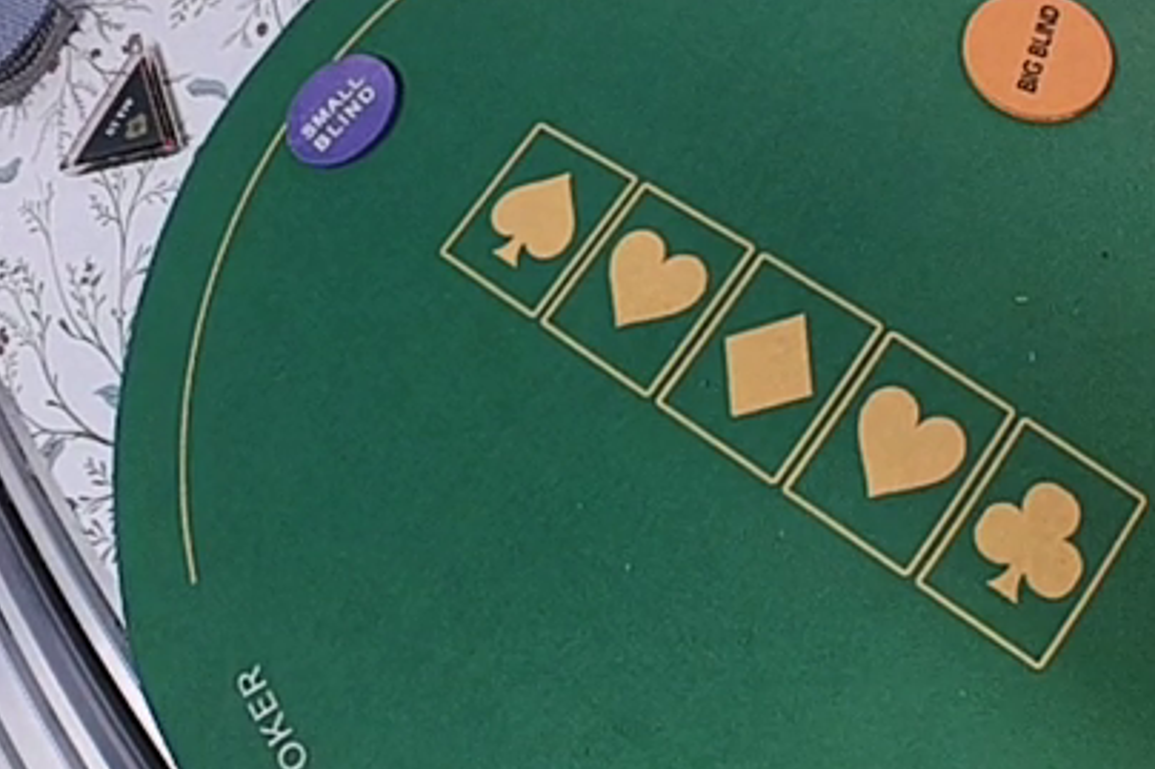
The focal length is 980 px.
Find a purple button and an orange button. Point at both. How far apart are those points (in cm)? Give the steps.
Purple button: at (344, 112), depth ≈ 34.4 cm
Orange button: at (1036, 52), depth ≈ 27.3 cm
Gap across the image ≈ 23.0 cm
Depth gap = 34.4 - 27.3 = 7.1 cm
Distance = √(gap across the image² + depth gap²) = √(23.0² + 7.1²) = 24.1 cm
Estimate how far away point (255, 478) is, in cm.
31.7
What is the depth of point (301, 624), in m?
0.298
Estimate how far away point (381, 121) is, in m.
0.337
